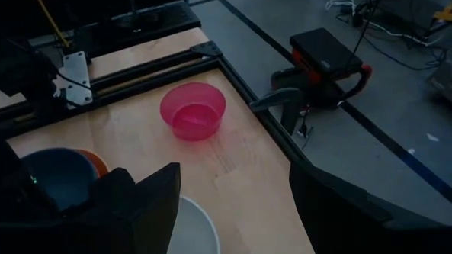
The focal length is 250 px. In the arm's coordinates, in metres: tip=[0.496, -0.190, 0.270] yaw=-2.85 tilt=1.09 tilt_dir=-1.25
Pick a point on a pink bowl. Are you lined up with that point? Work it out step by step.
Pink bowl: at (193, 104)
Spot straight below the gripper: below the image
Offset right in the image ≈ -0.059 m
Offset up in the image ≈ 0.302 m
Image right, in the arm's axes = (cos(yaw), sin(yaw)) = (cos(-2.85), sin(-2.85)) = (-0.958, -0.287)
Image up, in the arm's axes = (-sin(yaw), cos(yaw)) = (0.287, -0.958)
Move = offset right × image right + offset up × image up = -0.059 × (-0.958, -0.287) + 0.302 × (0.287, -0.958) = (0.143, -0.272) m
Goal = tip + move = (0.496, -0.190) + (0.143, -0.272) = (0.639, -0.462) m
Length of the move = √(0.143² + (-0.272)²) = 0.307 m
Lined up (within 0.02 m)? 0.307 ≥ 0.02, so no
